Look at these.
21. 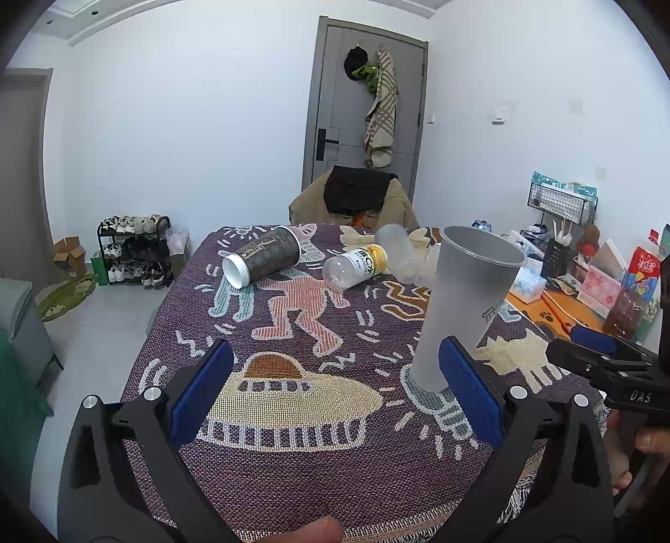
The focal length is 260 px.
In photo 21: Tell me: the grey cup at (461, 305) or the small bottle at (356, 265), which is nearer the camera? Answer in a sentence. Measured from the camera, the closer of the grey cup at (461, 305) and the small bottle at (356, 265) is the grey cup.
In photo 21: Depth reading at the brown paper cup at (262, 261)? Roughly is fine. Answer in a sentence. The depth of the brown paper cup at (262, 261) is 17 in.
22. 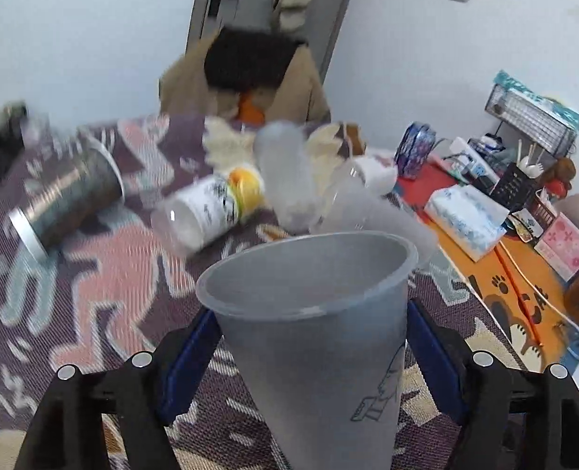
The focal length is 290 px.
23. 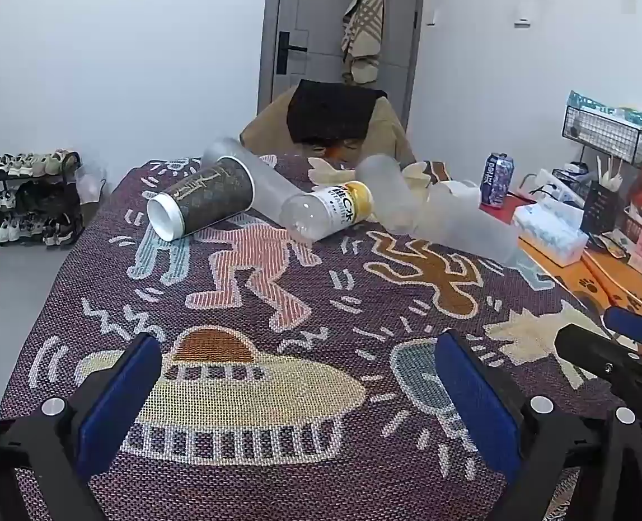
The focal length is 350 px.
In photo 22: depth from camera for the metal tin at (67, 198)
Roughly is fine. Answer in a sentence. The z-distance from the camera to the metal tin at (67, 198) is 9 in.
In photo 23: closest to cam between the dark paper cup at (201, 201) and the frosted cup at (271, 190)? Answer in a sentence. Between the dark paper cup at (201, 201) and the frosted cup at (271, 190), the one more in the foreground is the dark paper cup.
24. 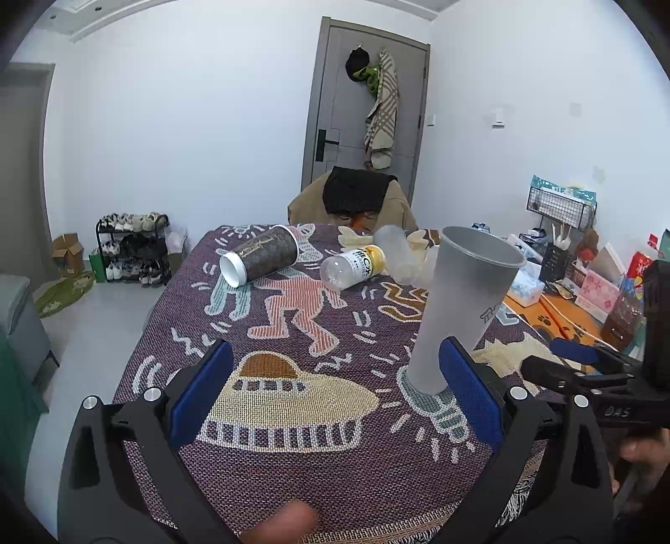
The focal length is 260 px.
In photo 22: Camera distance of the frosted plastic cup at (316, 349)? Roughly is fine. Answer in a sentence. The z-distance from the camera to the frosted plastic cup at (316, 349) is 3 in.
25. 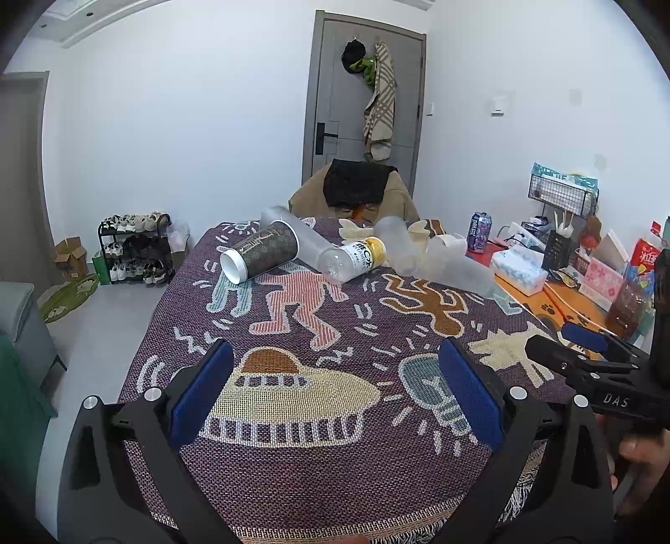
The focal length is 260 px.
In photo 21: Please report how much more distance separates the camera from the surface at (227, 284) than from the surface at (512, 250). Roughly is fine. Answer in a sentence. Taking the surface at (512, 250) as the reference, the surface at (227, 284) is farther away by 9 in.
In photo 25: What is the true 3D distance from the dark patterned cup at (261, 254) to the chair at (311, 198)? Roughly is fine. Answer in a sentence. A string stretched from the dark patterned cup at (261, 254) to the chair at (311, 198) would measure 32 in.
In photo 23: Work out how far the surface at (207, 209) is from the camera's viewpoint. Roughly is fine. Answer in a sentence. In camera coordinates, the surface at (207, 209) has a depth of 17 in.
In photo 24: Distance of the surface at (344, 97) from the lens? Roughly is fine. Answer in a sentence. Along the camera's viewing axis, the surface at (344, 97) is 62 in out.
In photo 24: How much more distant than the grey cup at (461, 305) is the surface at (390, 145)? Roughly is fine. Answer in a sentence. The distance from the camera to the surface at (390, 145) exceeds that to the grey cup at (461, 305) by 56 in.
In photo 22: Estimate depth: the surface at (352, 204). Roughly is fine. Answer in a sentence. Measured from the camera, the surface at (352, 204) is 13 in away.
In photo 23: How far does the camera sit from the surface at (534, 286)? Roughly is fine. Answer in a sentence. The camera sees the surface at (534, 286) at a depth of 17 in.
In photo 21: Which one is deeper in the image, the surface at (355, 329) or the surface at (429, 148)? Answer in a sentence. Depth comparison of the surface at (429, 148) and the surface at (355, 329): the farther is the surface at (429, 148).
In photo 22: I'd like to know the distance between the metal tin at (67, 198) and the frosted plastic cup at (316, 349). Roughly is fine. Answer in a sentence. The estimated distance from the frosted plastic cup at (316, 349) to the metal tin at (67, 198) is 12 in.
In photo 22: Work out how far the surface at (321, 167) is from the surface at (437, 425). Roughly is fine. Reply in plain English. Straight-line distance, the surface at (321, 167) to the surface at (437, 425): 17 in.
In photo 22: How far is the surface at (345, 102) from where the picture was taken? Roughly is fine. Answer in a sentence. The depth of the surface at (345, 102) is 61 in.
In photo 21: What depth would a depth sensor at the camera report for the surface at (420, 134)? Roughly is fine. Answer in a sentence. The surface at (420, 134) lies at roughly 70 in from the camera.
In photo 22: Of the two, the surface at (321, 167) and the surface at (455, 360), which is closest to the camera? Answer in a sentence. Of the surface at (321, 167) and the surface at (455, 360), nearest the camera position is the surface at (455, 360).
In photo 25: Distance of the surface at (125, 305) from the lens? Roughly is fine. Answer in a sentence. The surface at (125, 305) is at a depth of 55 in.
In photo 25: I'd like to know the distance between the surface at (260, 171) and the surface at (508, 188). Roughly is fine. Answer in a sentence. The surface at (260, 171) and the surface at (508, 188) are 62 in apart.
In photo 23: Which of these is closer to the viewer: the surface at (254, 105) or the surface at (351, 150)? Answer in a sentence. Checking the surface at (254, 105) against the surface at (351, 150), the one with less depth is the surface at (351, 150).
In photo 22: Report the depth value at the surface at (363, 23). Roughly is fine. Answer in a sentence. From the look of it, the surface at (363, 23) is 50 in from the camera.
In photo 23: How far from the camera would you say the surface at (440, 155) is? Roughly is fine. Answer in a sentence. The estimated depth of the surface at (440, 155) from the camera is 66 in.
